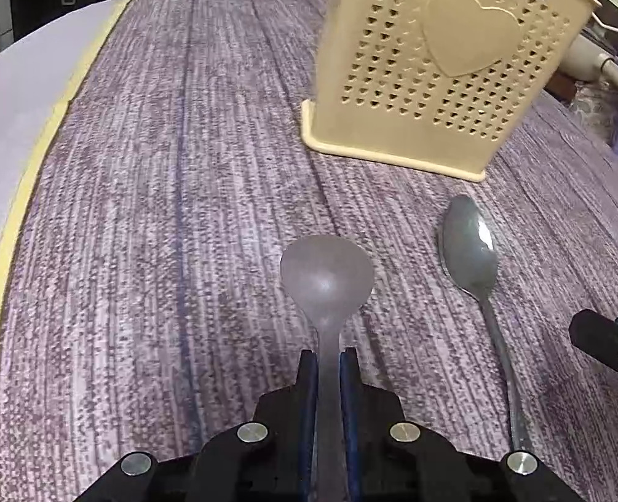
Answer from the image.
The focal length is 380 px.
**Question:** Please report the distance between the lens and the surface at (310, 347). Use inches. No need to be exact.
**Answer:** 6

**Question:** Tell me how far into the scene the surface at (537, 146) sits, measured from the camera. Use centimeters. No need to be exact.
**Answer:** 32

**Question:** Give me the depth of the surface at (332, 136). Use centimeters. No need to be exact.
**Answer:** 22

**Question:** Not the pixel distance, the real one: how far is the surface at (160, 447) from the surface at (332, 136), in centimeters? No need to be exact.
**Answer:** 19

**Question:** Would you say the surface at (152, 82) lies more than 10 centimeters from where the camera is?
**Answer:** Yes.

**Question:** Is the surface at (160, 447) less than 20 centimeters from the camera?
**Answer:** Yes.

